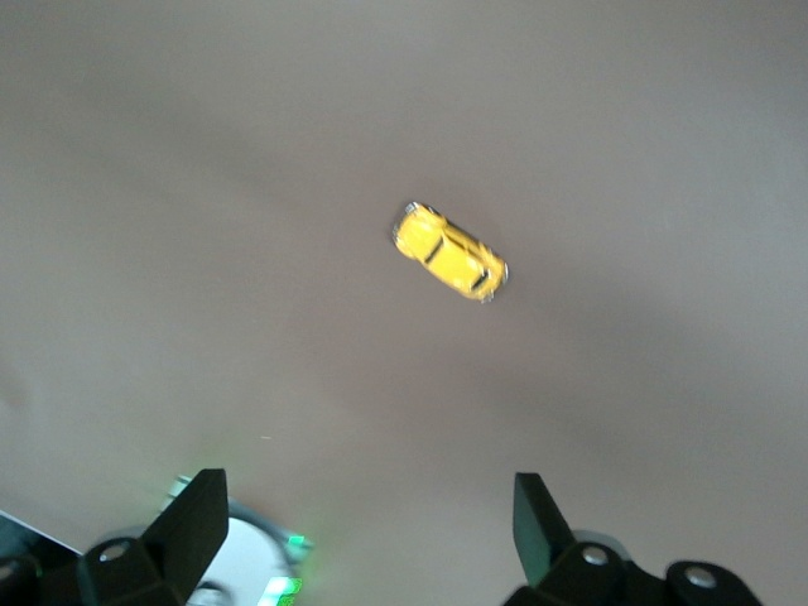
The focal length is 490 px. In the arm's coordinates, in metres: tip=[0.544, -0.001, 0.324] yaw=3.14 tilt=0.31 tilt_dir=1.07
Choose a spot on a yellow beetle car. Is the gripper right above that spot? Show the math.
Yellow beetle car: pixel (458, 259)
Spot straight below the gripper: (441, 249)
Error right in the image ~ 0.016 m
Error up in the image ~ -0.009 m
Image right, in the arm's axes = (cos(yaw), sin(yaw)) = (cos(3.14), sin(3.14)) = (-1.000, 0.002)
Image up, in the arm's axes = (-sin(yaw), cos(yaw)) = (-0.002, -1.000)
Move = error right * image right + error up * image up = 0.016 * (-1.000, 0.002) + (-0.009) * (-0.002, -1.000) = (-0.016, 0.009) m
New position = tip + move = (0.544, -0.001) + (-0.016, 0.009) = (0.528, 0.008) m
Length of the move = sqrt((-0.016)**2 + 0.009**2) = 0.018 m
Lined up (within 0.02 m)? 0.018 < 0.02, so yes
